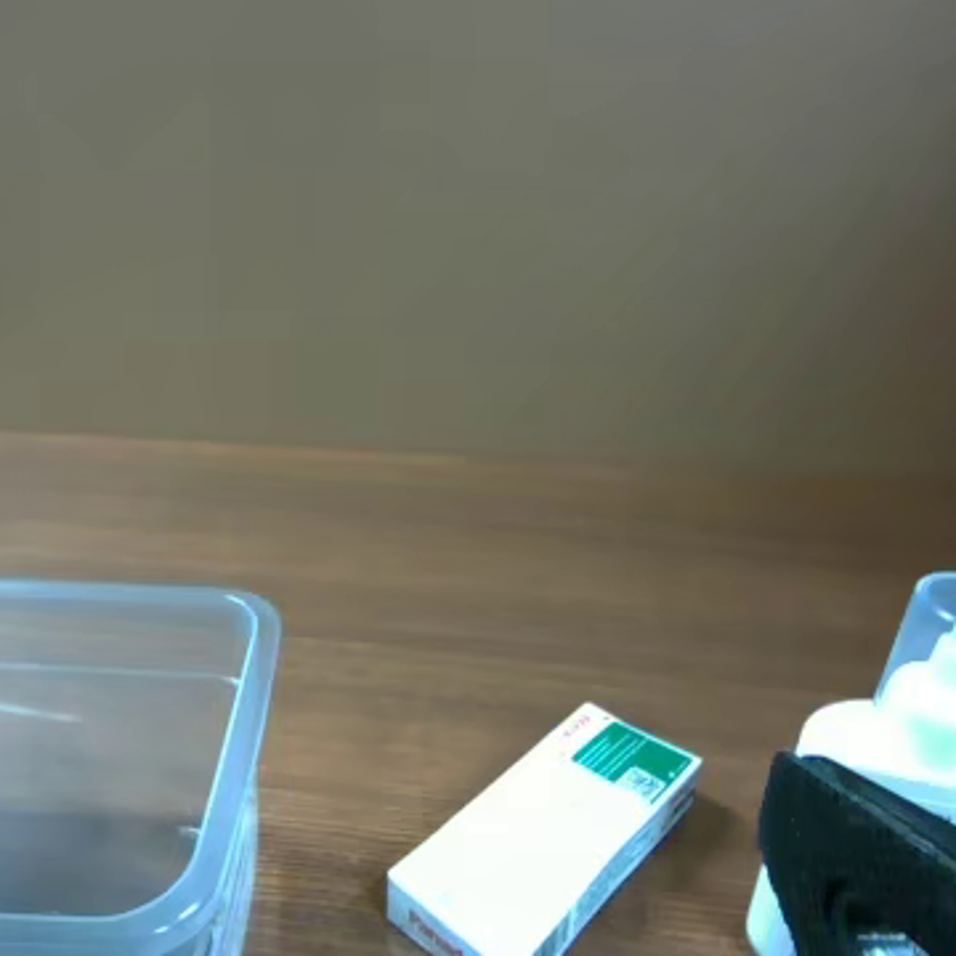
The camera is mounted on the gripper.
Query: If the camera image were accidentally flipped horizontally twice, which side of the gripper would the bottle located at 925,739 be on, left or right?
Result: Right
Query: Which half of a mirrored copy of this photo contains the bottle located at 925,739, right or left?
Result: Left
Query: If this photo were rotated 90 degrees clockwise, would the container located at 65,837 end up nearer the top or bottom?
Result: Top
